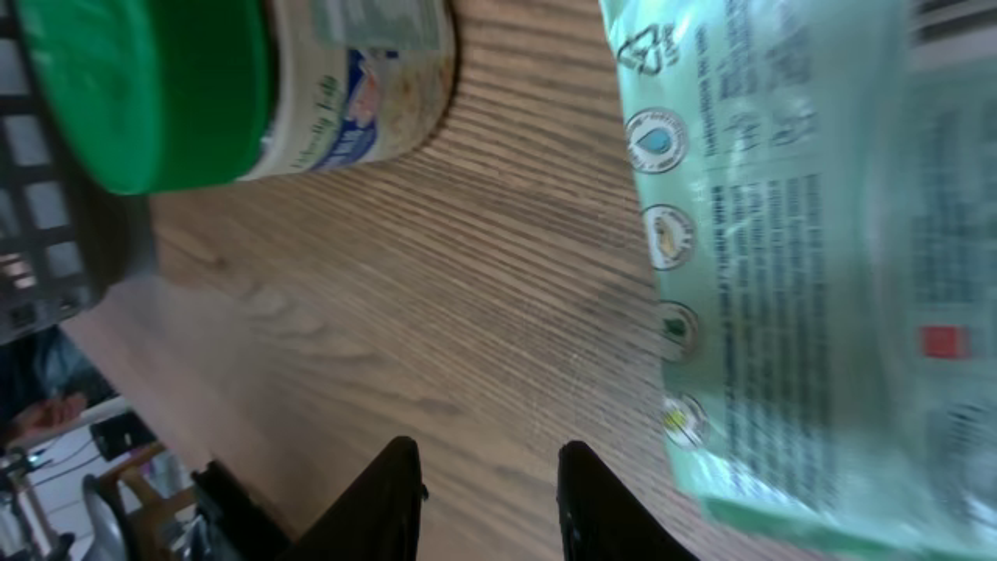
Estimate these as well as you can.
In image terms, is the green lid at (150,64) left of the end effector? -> yes
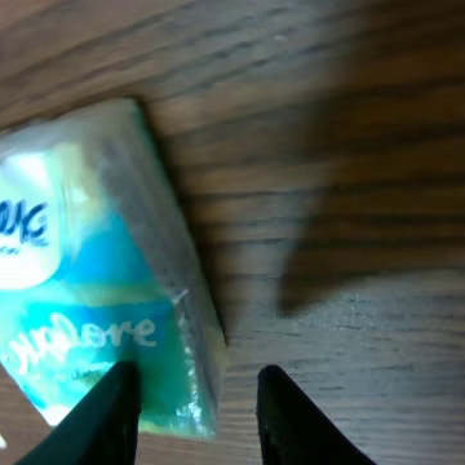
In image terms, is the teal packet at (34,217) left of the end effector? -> yes
